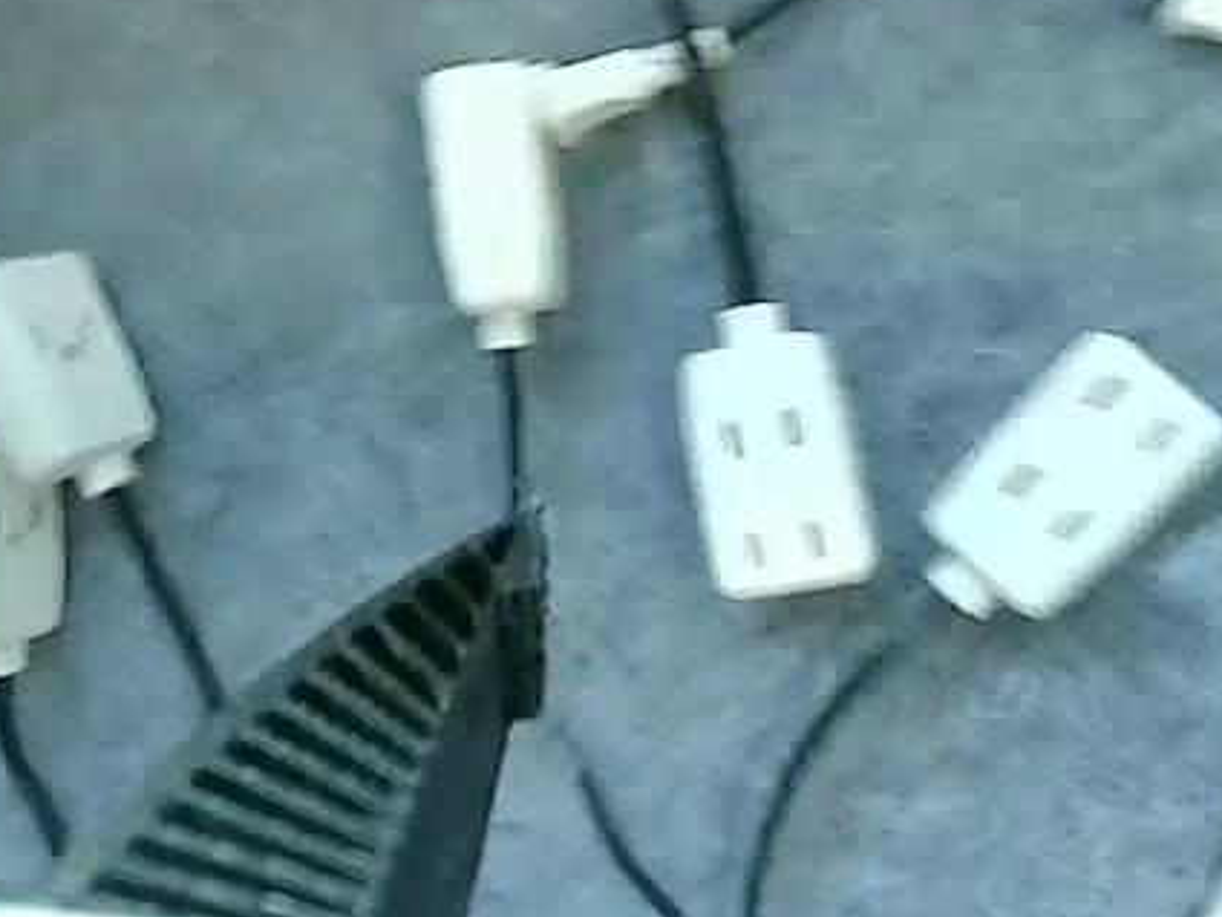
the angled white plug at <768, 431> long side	5.8 cm.
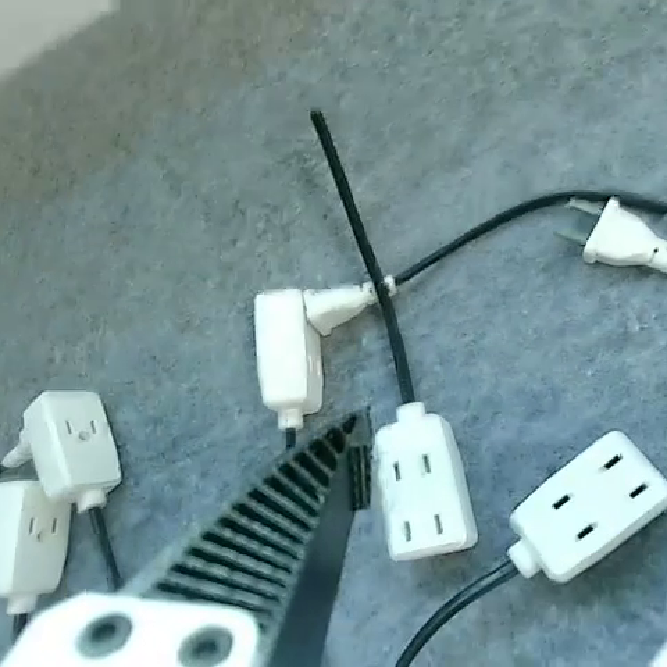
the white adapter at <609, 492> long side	5.9 cm.
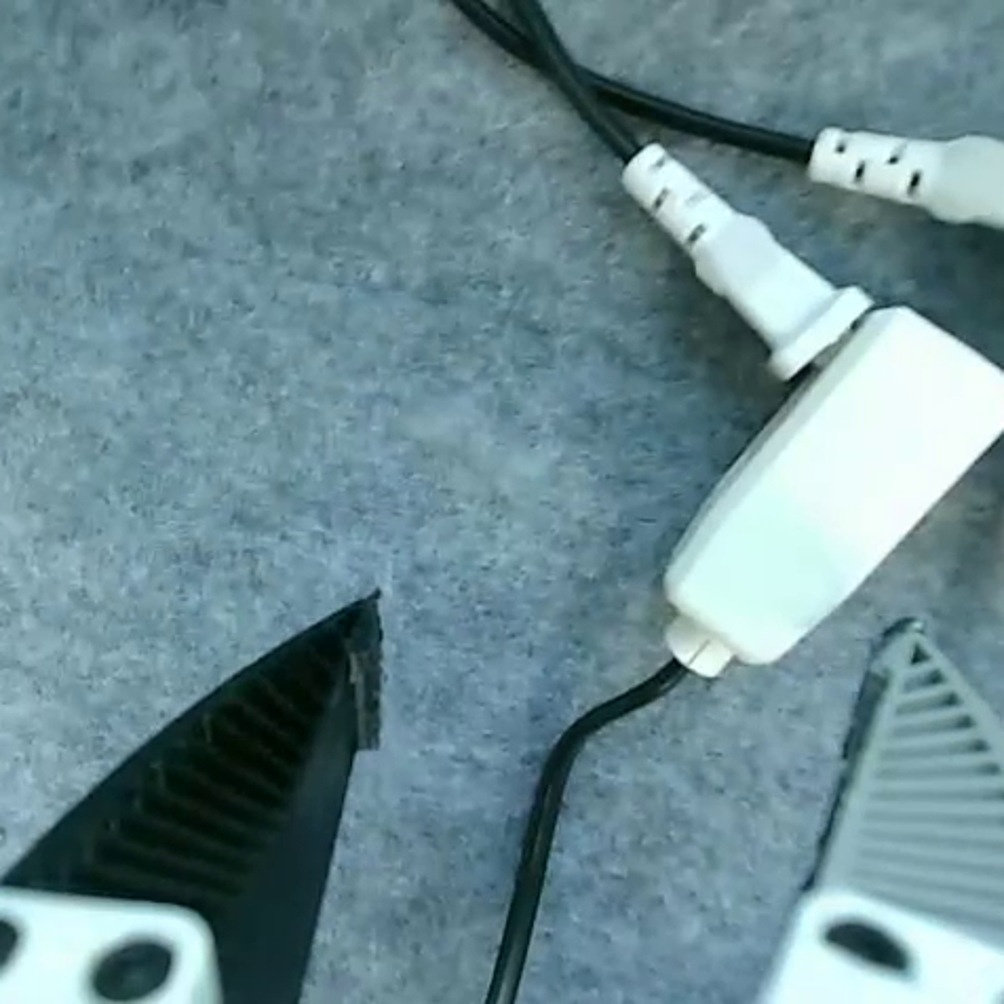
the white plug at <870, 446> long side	6.0 cm.
